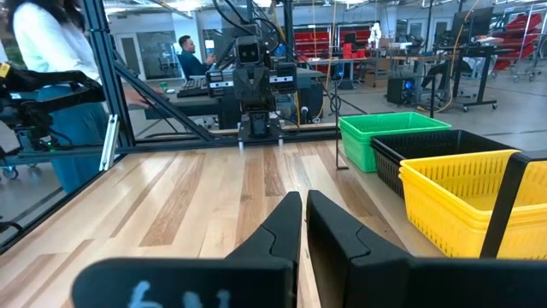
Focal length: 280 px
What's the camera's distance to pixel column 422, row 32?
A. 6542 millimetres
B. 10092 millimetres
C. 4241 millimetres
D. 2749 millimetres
C. 4241 millimetres

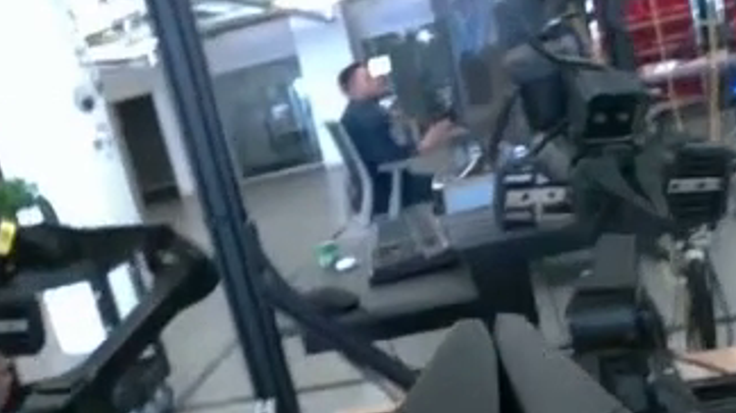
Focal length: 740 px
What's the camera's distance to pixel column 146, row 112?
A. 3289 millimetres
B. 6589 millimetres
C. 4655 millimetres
C. 4655 millimetres

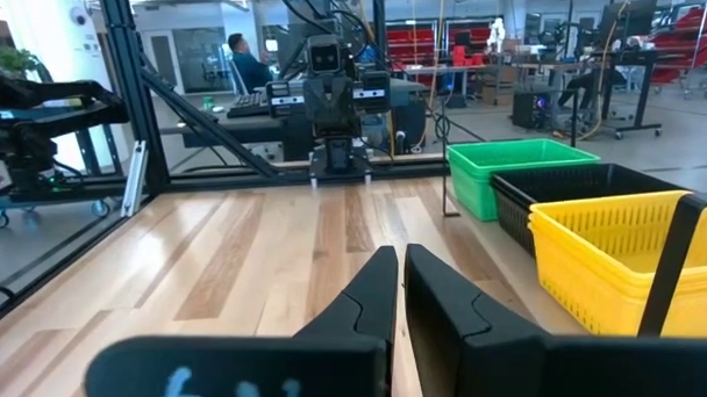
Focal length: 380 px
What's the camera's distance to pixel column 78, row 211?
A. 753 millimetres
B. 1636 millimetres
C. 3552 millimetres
A. 753 millimetres

